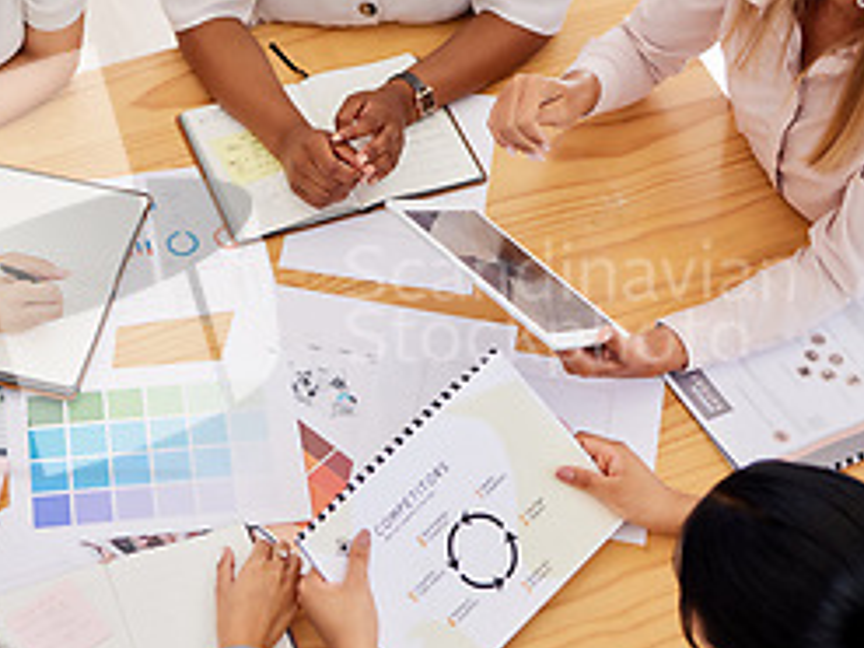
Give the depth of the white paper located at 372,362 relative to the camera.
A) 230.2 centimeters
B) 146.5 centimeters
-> A)
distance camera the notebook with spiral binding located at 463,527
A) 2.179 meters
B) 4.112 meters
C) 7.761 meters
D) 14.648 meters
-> A)
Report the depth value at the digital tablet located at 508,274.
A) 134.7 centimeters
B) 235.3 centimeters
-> B)
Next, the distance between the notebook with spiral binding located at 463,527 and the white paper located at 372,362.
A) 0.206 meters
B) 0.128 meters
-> A)
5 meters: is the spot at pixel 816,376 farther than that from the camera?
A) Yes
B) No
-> B)
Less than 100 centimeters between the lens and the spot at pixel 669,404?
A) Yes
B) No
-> B)
